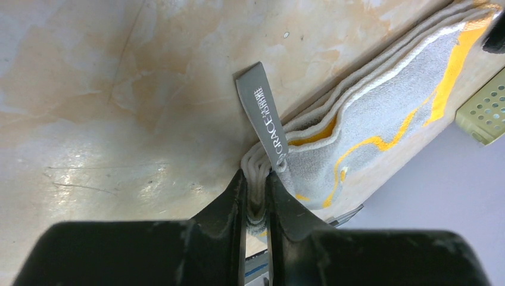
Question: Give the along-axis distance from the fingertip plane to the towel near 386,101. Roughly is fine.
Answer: ~47 mm

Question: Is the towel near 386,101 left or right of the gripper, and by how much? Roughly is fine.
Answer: right: 85 mm

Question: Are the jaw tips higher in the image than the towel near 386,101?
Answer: no

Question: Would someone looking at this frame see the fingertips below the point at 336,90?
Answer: yes

